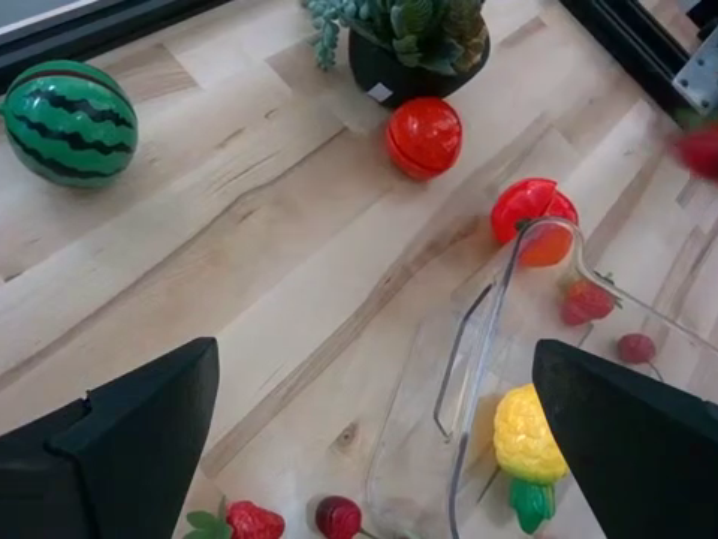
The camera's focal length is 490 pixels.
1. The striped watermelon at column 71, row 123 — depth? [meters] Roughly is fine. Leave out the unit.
0.22
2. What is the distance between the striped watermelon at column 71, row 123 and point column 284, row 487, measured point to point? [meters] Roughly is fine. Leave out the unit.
0.21
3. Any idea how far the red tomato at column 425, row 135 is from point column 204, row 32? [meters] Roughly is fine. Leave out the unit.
0.17
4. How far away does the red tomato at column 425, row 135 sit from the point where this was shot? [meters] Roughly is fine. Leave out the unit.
0.33
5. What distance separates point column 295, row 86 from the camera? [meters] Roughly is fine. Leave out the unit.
0.35
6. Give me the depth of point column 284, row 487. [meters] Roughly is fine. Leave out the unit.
0.25
